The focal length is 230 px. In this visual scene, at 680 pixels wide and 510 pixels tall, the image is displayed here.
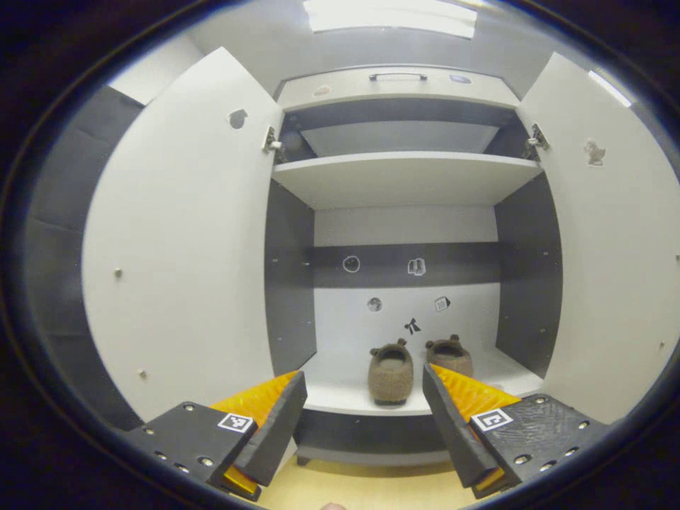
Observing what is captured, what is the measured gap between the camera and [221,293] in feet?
0.799

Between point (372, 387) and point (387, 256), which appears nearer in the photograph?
point (372, 387)

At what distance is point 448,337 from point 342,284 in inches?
12.27

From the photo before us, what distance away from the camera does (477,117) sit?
338mm

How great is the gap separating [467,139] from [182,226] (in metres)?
0.628

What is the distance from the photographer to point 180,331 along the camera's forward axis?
0.575ft

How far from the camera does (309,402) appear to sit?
1.033 feet

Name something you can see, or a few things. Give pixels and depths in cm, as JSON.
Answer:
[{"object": "shoe cabinet", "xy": [399, 178], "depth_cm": 38.3}]

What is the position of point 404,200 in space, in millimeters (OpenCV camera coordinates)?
(150, -144, 499)

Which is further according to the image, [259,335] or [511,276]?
[511,276]

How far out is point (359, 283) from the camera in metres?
0.538

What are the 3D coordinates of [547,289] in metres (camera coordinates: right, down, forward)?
(0.377, 0.072, 0.278)

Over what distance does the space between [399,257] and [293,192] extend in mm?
293

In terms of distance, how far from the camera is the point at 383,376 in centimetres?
29.6

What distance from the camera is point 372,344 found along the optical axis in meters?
0.527

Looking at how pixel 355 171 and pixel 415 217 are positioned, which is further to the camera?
pixel 415 217

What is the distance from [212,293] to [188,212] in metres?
0.107

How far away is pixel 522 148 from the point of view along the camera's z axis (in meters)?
0.289
